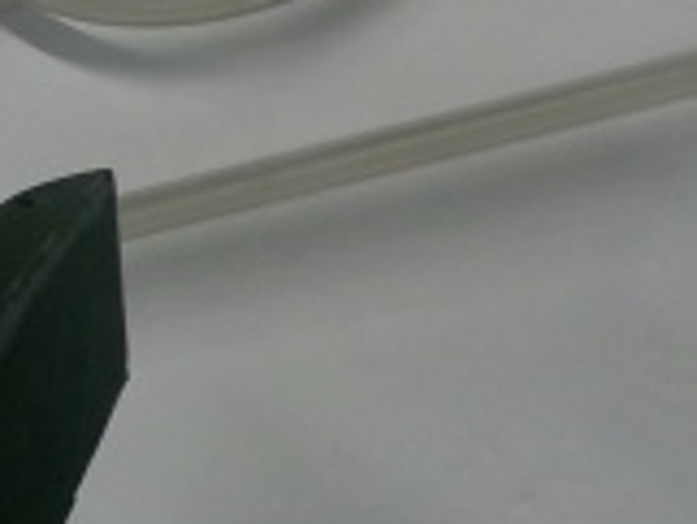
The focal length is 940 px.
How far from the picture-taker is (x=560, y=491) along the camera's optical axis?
191 mm

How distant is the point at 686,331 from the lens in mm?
202

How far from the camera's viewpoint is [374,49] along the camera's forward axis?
23.4cm

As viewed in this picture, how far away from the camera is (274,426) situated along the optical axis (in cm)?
19.9

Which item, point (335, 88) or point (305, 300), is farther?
point (335, 88)

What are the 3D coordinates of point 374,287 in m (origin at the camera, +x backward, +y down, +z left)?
(-0.210, 0.005, -0.006)

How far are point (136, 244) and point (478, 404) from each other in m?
0.085

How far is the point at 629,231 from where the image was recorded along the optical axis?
212 mm

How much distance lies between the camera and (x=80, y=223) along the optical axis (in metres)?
0.088

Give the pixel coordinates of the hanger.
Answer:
[339,41]

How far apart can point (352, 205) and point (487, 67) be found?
0.050m

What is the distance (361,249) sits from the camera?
0.213 meters

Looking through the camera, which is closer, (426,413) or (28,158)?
(426,413)

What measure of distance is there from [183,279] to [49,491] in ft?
0.437

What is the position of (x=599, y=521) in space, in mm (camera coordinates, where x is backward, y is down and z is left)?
(-188, 50, -49)

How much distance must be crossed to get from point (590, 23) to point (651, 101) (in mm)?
46

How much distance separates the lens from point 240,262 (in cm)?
21.4
